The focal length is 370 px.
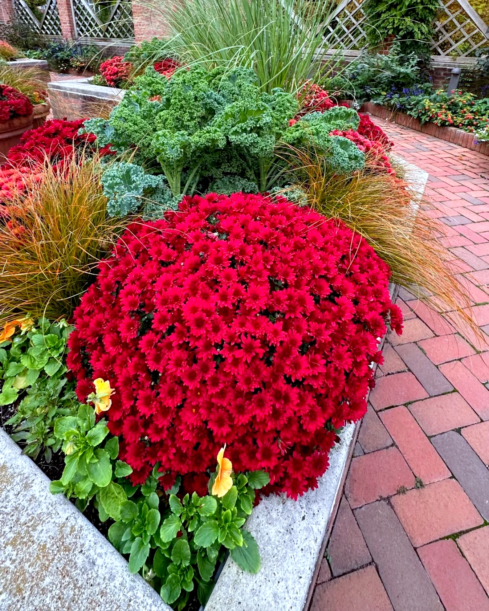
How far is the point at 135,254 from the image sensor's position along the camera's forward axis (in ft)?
4.62

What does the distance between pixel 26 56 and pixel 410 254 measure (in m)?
11.4

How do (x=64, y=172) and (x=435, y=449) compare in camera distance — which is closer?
(x=435, y=449)

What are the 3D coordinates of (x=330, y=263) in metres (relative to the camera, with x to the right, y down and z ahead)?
(0.30, -0.15, 1.29)

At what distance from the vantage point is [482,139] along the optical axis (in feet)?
14.3

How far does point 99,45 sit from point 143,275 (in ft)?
40.9

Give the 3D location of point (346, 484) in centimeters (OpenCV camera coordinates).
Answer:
(38, 68, 140)

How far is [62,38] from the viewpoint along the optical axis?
11250 millimetres

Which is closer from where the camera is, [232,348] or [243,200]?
[232,348]

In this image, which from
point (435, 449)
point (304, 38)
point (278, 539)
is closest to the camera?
point (278, 539)

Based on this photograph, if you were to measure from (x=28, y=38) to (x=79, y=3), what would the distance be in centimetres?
206

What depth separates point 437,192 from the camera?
3.50 meters

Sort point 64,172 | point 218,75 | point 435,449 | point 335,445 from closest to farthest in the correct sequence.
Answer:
point 335,445
point 435,449
point 64,172
point 218,75

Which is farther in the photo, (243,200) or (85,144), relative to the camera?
(85,144)

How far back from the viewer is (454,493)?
138cm

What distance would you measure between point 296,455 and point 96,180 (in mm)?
1638

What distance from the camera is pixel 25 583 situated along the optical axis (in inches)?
33.2

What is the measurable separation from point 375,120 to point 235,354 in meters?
6.29

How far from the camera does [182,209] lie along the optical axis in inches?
64.0

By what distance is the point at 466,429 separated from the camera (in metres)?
1.58

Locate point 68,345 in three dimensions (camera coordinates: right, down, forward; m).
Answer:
(-0.60, 0.14, 1.26)

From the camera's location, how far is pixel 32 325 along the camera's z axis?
1.44 m

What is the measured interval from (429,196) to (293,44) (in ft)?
5.29
